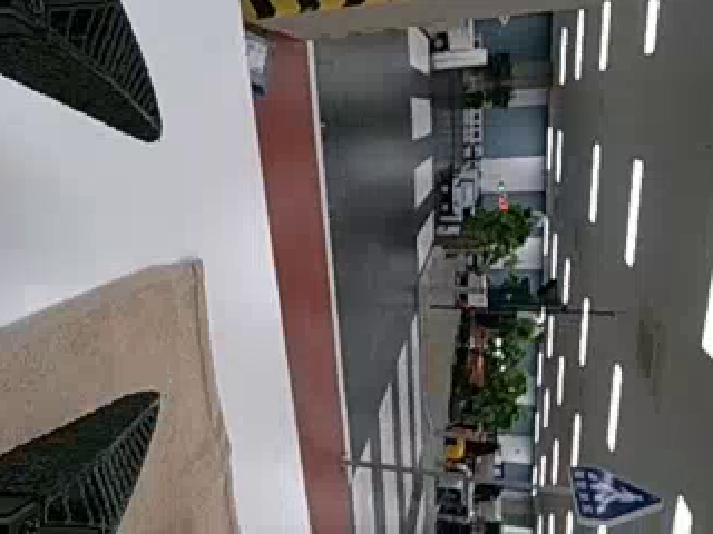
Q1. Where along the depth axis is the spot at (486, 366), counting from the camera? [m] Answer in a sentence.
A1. The camera depth at the spot at (486, 366) is 11.9 m.

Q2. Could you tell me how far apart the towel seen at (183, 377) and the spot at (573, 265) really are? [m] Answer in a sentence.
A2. The towel seen at (183, 377) and the spot at (573, 265) are 10.5 m apart.

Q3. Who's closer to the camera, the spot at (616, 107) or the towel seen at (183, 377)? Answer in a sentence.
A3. In the comparison between the spot at (616, 107) and the towel seen at (183, 377), the closer to the camera is the towel seen at (183, 377).

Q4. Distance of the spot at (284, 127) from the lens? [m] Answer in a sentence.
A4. The spot at (284, 127) appears at a camera distance of 2.5 m.

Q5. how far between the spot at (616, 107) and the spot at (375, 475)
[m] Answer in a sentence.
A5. The estimated distance from the spot at (375, 475) to the spot at (616, 107) is 5.8 m.

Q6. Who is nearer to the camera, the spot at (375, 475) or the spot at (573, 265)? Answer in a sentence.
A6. The nearer to the camera, of the spot at (375, 475) and the spot at (573, 265), is the spot at (375, 475).

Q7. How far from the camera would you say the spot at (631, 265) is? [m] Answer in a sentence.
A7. Relative to the camera, the spot at (631, 265) sits at a depth of 5.8 m.

